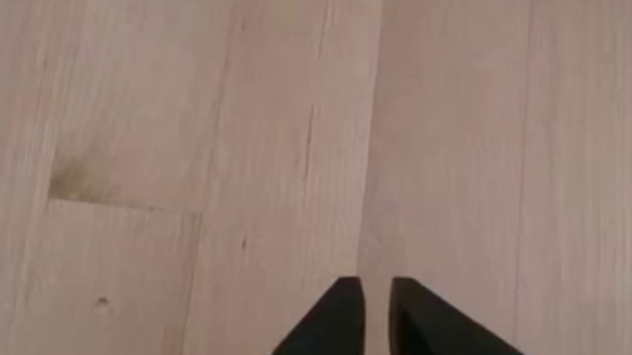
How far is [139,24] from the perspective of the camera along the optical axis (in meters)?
0.191

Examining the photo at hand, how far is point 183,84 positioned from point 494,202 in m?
0.101

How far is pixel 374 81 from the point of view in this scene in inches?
7.30

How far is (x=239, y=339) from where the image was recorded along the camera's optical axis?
16.7 centimetres

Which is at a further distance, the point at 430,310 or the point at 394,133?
the point at 394,133

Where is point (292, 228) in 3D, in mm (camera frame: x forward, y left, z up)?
(175, 7, -15)

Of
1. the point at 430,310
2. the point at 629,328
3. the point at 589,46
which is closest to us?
the point at 430,310

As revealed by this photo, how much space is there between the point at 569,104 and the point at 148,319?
0.463 feet

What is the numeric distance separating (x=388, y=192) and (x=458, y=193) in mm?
21

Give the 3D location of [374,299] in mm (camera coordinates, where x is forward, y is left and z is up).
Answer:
(170, -17, -35)

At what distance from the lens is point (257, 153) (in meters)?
0.180

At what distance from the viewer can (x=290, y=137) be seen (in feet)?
0.596

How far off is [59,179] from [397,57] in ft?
0.359

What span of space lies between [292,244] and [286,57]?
2.30 inches

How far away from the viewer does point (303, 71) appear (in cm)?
18.6

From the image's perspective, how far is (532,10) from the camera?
19.0 cm

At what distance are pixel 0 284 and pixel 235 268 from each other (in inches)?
2.70

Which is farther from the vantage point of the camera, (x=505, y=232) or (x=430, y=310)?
(x=505, y=232)

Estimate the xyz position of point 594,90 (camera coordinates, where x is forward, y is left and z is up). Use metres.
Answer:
(0.183, -0.086, 0.027)

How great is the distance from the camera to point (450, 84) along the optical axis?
185 mm

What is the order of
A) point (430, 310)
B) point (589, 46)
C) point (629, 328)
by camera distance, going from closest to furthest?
point (430, 310), point (629, 328), point (589, 46)

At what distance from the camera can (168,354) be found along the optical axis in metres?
0.167

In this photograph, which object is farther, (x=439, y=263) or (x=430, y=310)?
(x=439, y=263)
